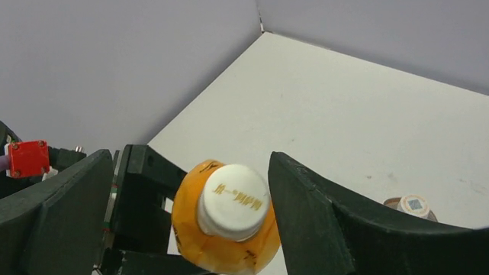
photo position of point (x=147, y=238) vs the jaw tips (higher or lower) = lower
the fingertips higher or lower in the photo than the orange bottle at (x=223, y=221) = higher
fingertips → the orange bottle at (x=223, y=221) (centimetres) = 3.2
